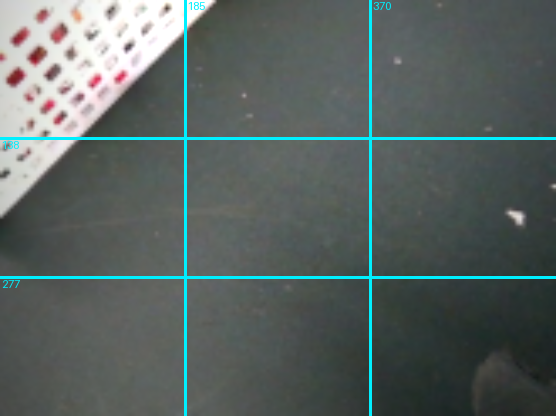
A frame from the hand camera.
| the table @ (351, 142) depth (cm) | 22.4 |
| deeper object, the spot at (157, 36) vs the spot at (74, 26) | spot at (157, 36) |
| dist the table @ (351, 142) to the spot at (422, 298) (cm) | 6.7 |
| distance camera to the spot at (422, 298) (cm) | 19.9 |
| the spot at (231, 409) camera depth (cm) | 19.5 |
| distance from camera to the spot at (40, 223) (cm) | 23.5 |
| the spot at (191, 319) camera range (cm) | 20.9 |
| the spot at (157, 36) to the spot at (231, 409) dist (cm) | 15.7 |
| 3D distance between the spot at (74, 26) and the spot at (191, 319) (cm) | 11.7 |
